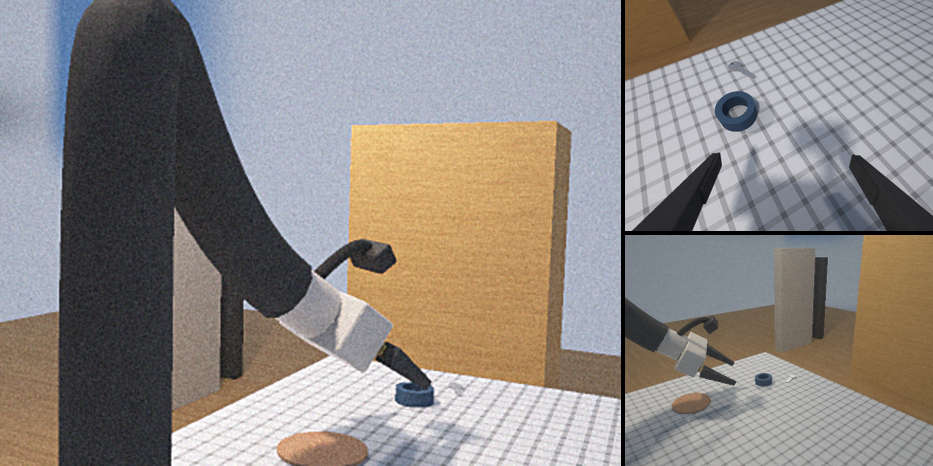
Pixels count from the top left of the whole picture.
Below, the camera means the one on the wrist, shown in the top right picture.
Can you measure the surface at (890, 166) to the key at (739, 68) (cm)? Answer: 23.9 centimeters.
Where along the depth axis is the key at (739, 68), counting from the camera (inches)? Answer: 10.6 inches.
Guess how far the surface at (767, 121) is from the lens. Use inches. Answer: 8.6 inches.
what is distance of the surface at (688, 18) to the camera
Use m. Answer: 2.148 meters.
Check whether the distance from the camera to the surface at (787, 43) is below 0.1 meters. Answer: No.
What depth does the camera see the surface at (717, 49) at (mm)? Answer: 304 millimeters.
